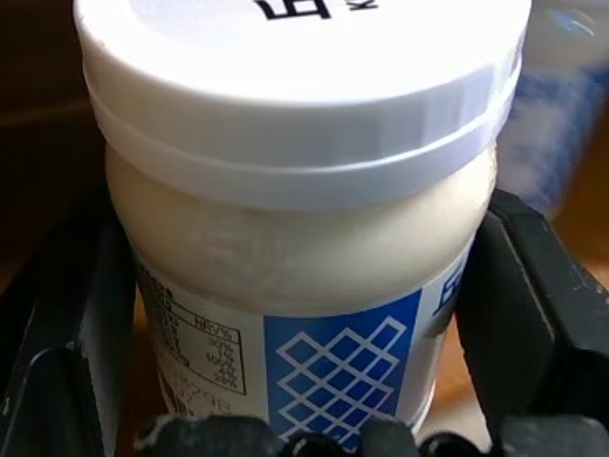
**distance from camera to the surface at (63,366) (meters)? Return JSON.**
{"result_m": 0.069}

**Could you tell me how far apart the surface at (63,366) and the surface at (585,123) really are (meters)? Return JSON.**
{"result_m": 0.183}

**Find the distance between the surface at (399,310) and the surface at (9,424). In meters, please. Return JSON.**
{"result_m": 0.044}

